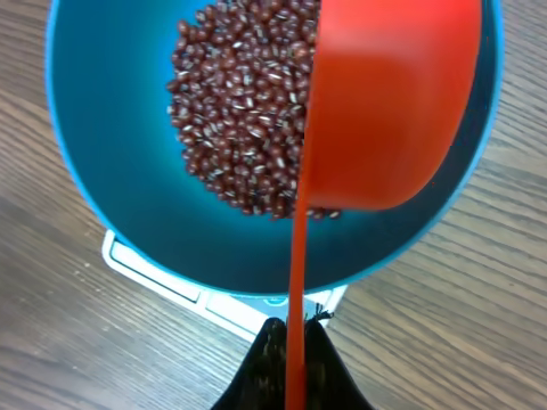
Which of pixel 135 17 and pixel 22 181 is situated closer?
pixel 135 17

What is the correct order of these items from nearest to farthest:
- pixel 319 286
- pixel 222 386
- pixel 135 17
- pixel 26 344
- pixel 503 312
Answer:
pixel 319 286 < pixel 135 17 < pixel 503 312 < pixel 222 386 < pixel 26 344

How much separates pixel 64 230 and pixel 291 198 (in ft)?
0.60

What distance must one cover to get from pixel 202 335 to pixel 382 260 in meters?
0.17

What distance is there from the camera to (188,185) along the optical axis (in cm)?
18.9

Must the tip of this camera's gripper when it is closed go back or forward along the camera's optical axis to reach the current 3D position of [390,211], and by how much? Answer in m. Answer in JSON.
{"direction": "forward", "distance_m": 0.059}

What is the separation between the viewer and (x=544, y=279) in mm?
209

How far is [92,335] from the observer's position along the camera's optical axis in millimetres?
279

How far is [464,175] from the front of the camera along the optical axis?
0.12 m

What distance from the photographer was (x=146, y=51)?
0.607ft

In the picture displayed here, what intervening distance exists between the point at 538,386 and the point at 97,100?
0.958 feet

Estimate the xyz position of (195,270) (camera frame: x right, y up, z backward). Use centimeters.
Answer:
(-3.1, -2.6, -15.1)

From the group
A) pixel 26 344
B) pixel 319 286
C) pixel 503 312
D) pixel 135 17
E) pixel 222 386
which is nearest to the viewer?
pixel 319 286

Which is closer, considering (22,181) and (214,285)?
(214,285)

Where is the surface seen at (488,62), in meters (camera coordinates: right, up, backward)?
(0.070, 0.047, -0.115)

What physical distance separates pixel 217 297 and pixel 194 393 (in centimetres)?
8.4

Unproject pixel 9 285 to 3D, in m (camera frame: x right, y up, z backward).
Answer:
(-0.196, -0.060, -0.290)

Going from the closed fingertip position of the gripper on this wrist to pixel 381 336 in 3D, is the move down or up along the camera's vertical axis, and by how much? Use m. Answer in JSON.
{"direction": "down", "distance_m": 0.051}

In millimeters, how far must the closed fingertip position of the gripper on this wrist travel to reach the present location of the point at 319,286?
41

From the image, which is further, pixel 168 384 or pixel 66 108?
pixel 168 384

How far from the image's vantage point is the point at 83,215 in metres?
0.27

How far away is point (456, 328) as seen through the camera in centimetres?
22.3

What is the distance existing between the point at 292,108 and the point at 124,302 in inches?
7.50

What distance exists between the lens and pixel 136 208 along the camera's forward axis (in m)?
0.16

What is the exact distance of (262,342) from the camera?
0.08 m

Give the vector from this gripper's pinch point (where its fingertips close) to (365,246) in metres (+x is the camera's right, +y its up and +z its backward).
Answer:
(0.030, 0.018, -0.052)

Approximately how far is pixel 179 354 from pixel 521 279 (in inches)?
9.07
